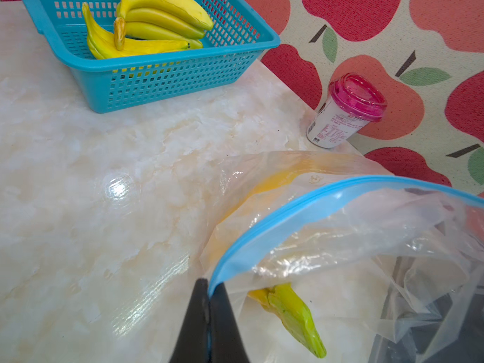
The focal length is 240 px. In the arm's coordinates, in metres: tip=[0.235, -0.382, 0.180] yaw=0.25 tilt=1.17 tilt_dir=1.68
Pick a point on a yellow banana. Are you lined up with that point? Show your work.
Yellow banana: pixel (140, 30)
Where the gripper would land if it went straight down: (151, 327)
Offset right in the image ≈ -0.086 m
Offset up in the image ≈ 0.389 m
Image right, in the arm's axes = (cos(yaw), sin(yaw)) = (cos(0.25), sin(0.25)) = (0.969, 0.247)
Image up, in the arm's axes = (-sin(yaw), cos(yaw)) = (-0.247, 0.969)
Move = offset right × image right + offset up × image up = -0.086 × (0.969, 0.247) + 0.389 × (-0.247, 0.969) = (-0.179, 0.356) m
Target = tip + move = (0.235, -0.382) + (-0.179, 0.356) = (0.056, -0.026) m
Length of the move = √((-0.179)² + 0.356²) = 0.398 m
Lined up (within 0.02 m)? 0.398 ≥ 0.02, so no
